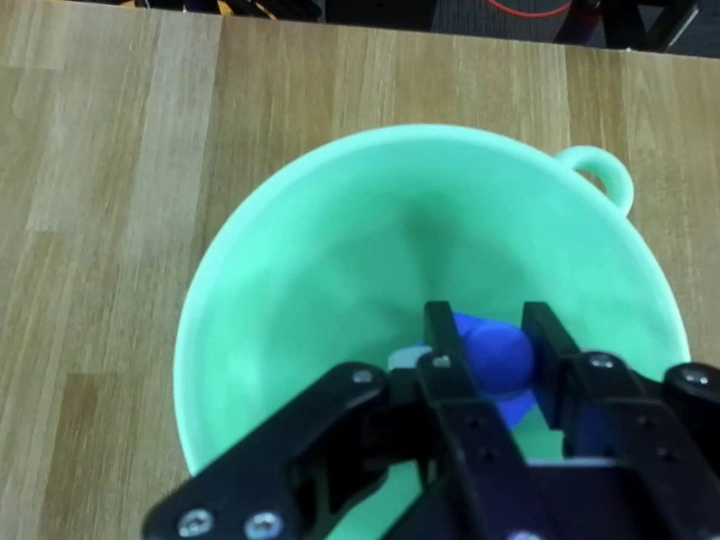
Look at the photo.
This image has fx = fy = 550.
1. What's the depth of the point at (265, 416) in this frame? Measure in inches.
8.3
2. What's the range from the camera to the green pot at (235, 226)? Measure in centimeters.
17.5
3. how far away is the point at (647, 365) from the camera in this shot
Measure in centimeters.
16.9
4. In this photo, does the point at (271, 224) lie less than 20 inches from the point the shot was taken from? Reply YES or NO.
YES
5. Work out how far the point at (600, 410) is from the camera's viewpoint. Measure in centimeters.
11.0
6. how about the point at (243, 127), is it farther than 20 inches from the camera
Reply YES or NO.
NO
